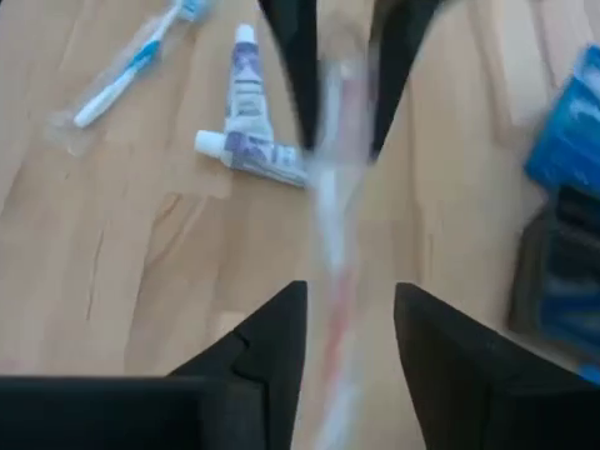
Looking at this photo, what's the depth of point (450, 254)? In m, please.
I'd say 0.291 meters.
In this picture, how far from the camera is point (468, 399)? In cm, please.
It's about 6.4 centimeters away.
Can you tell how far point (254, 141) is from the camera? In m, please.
It's about 0.283 meters away.
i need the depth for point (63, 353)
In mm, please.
Point (63, 353) sits about 236 millimeters away.
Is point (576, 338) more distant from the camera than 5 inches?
Yes.
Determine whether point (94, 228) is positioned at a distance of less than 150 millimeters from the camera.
No.
